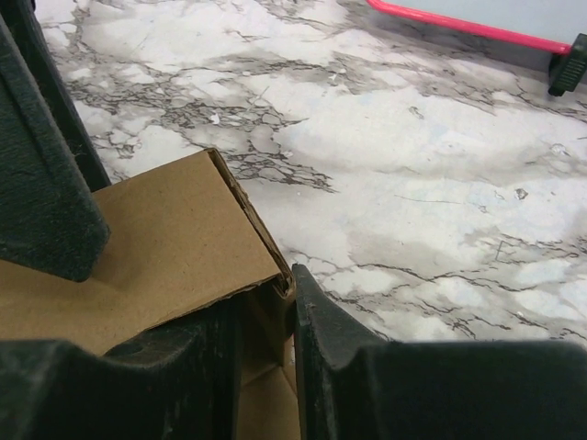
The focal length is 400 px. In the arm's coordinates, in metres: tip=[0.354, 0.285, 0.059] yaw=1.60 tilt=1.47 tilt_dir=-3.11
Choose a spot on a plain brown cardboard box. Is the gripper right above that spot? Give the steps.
Plain brown cardboard box: at (191, 253)
Spot straight below the gripper: (267, 273)
Offset right in the image ≈ -0.016 m
Offset up in the image ≈ -0.019 m (as if seen from straight overhead; perspective puts the point's pixel above the landing spot)
Image right, in the arm's axes = (cos(yaw), sin(yaw)) = (cos(1.60), sin(1.60)) = (-0.029, 1.000)
Image up, in the arm's axes = (-sin(yaw), cos(yaw)) = (-1.000, -0.029)
Move = offset right × image right + offset up × image up = -0.016 × (-0.029, 1.000) + (-0.019) × (-1.000, -0.029) = (0.019, -0.015) m
Target = tip + move = (0.354, 0.285) + (0.019, -0.015) = (0.373, 0.270) m
Distance to move = √(0.019² + (-0.015)²) = 0.024 m
Lined up (within 0.02 m)? 0.024 ≥ 0.02, so no
